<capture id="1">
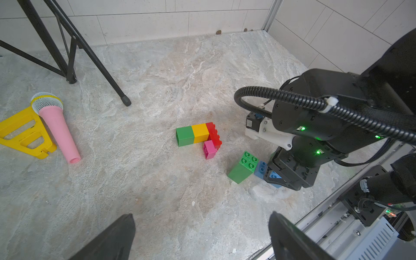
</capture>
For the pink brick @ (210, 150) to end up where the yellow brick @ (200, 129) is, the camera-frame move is 2.3 cm left, 4.5 cm up and 2.3 cm forward.
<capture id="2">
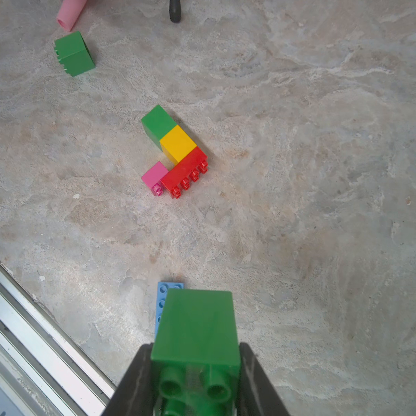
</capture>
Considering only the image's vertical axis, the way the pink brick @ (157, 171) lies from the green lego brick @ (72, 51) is down.
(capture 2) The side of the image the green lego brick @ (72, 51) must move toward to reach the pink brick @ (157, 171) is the right.
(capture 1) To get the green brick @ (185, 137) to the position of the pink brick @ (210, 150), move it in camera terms 5.7 cm right, 2.8 cm down and 0.7 cm back.
